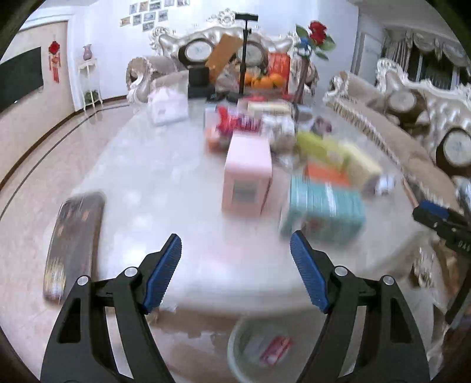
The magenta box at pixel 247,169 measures 1.6 inches across.
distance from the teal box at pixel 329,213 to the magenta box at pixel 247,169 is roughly 3.3 inches
